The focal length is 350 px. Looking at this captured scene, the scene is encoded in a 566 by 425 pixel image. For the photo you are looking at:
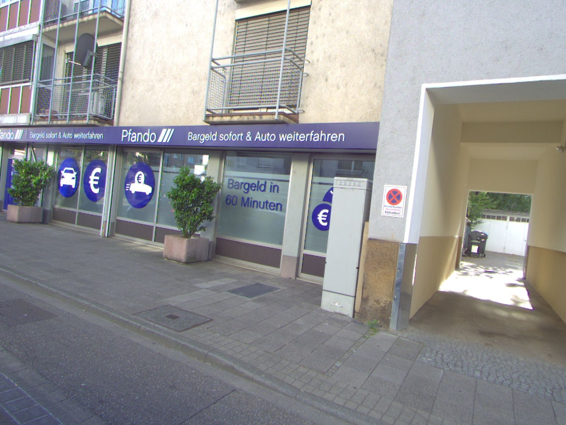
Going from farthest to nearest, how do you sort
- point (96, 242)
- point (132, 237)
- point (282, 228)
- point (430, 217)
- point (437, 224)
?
point (132, 237)
point (96, 242)
point (282, 228)
point (437, 224)
point (430, 217)

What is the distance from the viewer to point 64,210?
11.3m

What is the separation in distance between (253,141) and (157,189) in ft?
11.2

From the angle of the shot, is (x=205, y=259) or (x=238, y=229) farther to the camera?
(x=238, y=229)

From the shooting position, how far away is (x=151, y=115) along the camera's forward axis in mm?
9302

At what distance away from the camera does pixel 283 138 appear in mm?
6606

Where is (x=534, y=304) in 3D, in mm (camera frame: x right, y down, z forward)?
(5645, 1972, 7488)

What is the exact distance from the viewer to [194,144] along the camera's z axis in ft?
25.5

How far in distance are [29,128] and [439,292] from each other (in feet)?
42.3

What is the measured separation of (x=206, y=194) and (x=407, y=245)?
4.44m

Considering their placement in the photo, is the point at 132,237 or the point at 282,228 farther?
the point at 132,237

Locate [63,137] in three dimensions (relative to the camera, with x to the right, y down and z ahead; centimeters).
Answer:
(-629, -207, 1048)

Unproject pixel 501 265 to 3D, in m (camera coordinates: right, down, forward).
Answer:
(10.77, 2.51, 16.57)

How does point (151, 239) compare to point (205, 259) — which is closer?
point (205, 259)

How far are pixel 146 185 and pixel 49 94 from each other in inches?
174

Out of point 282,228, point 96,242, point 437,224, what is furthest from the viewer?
point 96,242

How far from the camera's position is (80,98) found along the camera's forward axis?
10.1m

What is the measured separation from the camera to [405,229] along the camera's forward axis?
175 inches

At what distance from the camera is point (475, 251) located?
18735 mm

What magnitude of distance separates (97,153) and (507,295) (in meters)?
13.7

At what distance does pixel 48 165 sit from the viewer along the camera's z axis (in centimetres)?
1156

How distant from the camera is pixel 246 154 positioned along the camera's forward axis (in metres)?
8.55

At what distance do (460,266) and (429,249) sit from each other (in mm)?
8575
